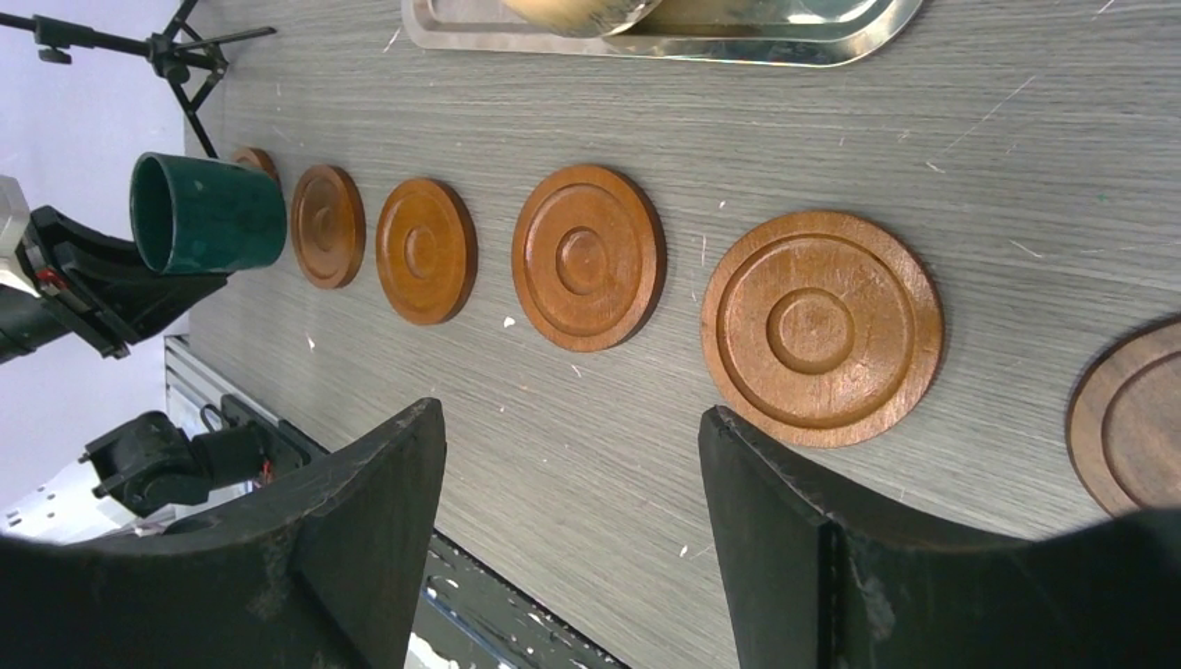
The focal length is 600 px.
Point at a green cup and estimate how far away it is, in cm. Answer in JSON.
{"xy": [206, 202], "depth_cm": 43.9}
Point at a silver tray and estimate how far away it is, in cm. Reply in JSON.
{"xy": [805, 34], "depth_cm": 27.1}
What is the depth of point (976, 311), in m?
0.244
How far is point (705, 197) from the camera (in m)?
0.313
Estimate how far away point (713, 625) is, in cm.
34.1
